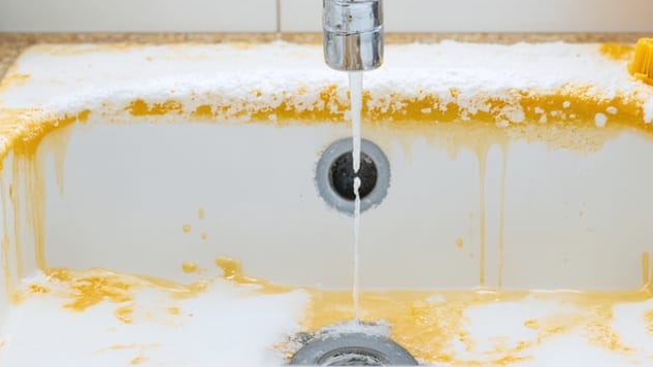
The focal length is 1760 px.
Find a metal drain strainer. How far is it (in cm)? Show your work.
Pixel: (352, 352)
Opposite edges: (295, 353), (413, 357)
Span in the image = √((413 − 295)² + (357 − 353)²) = 118 px
Real span ≈ 9.2 cm
Depth = focal length × real span / span in the image = 1760 × 9.2 / 118 = 137.2 cm
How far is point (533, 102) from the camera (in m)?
1.44
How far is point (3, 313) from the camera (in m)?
1.35
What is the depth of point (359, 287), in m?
1.47
